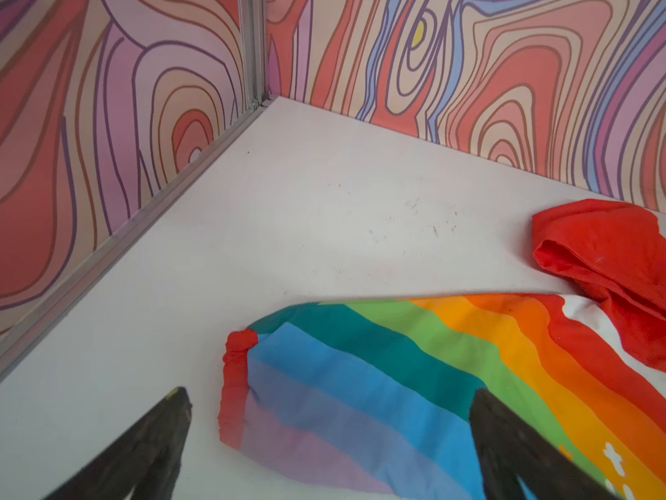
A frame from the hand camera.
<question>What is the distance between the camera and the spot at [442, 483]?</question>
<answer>199 mm</answer>
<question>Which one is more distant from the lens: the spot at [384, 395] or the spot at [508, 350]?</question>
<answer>the spot at [508, 350]</answer>
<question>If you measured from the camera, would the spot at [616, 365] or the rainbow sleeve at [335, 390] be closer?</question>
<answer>the rainbow sleeve at [335, 390]</answer>
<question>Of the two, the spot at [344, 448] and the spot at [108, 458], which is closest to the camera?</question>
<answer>the spot at [108, 458]</answer>
